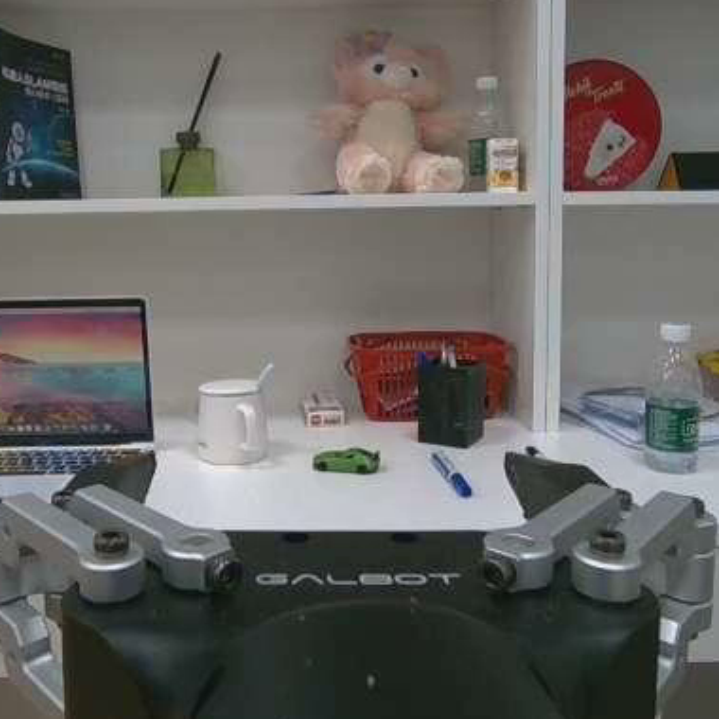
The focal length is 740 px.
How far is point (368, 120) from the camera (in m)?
1.153
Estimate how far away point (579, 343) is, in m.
1.295
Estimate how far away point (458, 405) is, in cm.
99.3
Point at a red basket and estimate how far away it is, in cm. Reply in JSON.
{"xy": [383, 362], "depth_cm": 112.3}
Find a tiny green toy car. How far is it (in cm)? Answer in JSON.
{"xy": [339, 460], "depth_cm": 91.1}
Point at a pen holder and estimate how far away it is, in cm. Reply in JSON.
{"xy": [449, 390], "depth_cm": 99.8}
